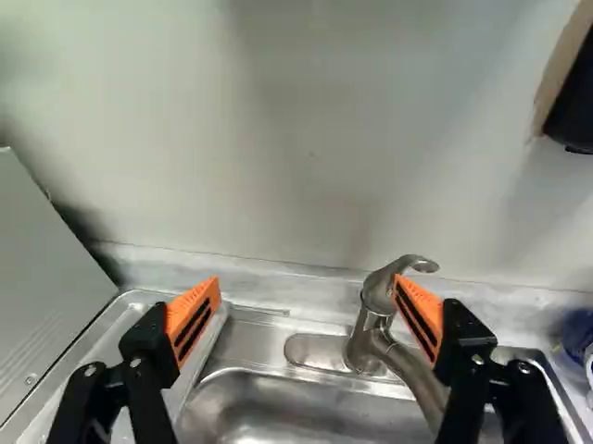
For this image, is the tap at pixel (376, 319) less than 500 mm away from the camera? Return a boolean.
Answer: True
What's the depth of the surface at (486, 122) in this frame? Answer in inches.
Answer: About 9.2 in
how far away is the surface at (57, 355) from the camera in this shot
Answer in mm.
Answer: About 335 mm
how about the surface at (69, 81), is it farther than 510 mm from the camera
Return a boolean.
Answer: False
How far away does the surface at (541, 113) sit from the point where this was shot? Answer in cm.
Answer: About 22.1 cm
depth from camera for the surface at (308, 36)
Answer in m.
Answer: About 0.213 m
